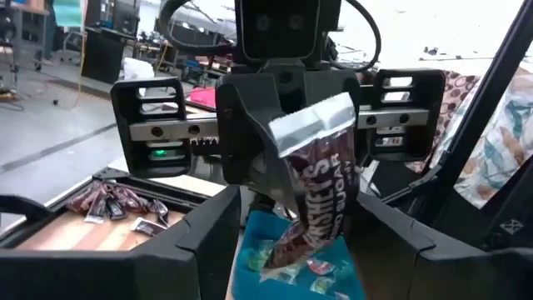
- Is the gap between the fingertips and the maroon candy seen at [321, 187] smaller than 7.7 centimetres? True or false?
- True.
